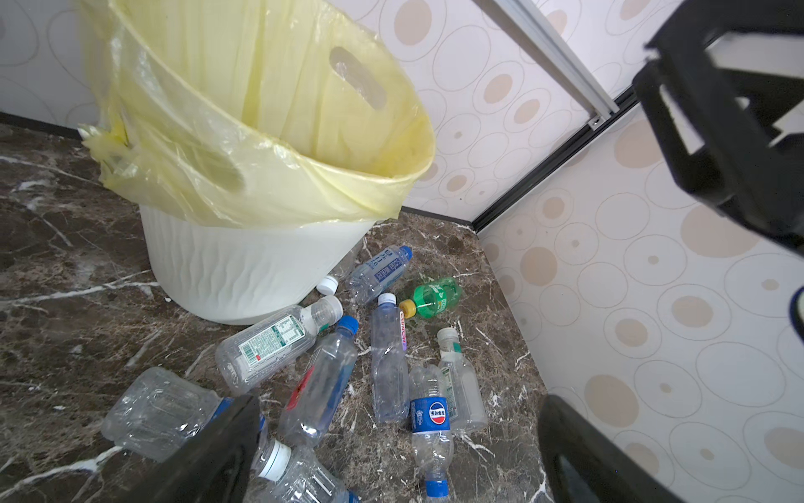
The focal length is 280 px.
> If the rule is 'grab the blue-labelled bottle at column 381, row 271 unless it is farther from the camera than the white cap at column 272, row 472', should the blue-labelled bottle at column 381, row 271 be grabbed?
no
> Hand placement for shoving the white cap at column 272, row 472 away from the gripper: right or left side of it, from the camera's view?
right
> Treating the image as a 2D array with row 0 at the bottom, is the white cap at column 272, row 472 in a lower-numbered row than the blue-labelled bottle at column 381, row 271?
yes
